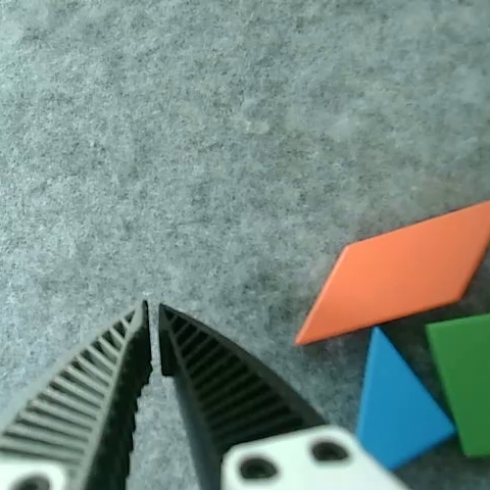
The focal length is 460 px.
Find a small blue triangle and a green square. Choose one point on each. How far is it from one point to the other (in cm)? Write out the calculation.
Small blue triangle: pixel (398, 403), depth: about 12.4 cm
Green square: pixel (480, 379), depth: about 12.3 cm
Offset across the image: about 2.3 cm
Depth offset = 12.4 - 12.3 = 0.1 cm
Total distance = sqrt(offset across the image^2 + depth offset^2) = sqrt(2.3^2 + 0.1^2) = 2.3 cm
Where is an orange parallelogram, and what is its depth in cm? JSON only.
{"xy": [408, 267], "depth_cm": 13.2}
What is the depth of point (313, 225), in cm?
15.8
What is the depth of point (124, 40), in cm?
20.0
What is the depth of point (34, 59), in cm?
21.5
